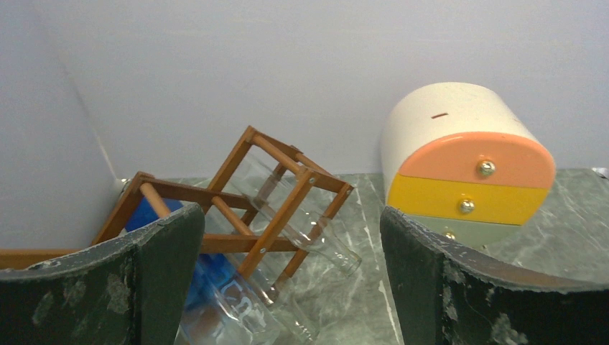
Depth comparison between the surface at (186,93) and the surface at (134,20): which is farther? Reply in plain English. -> Of the surface at (186,93) and the surface at (134,20), the one with the larger depth is the surface at (186,93).
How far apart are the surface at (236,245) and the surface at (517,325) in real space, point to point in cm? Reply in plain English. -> As the crow flies, the surface at (236,245) to the surface at (517,325) is 32.1 cm.
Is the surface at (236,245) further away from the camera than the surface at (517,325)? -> Yes.
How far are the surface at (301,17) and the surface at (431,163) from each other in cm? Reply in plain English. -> The real-world distance between the surface at (301,17) and the surface at (431,163) is approximately 31.6 cm.
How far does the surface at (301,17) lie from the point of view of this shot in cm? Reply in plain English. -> The surface at (301,17) appears at a camera distance of 51.4 cm.
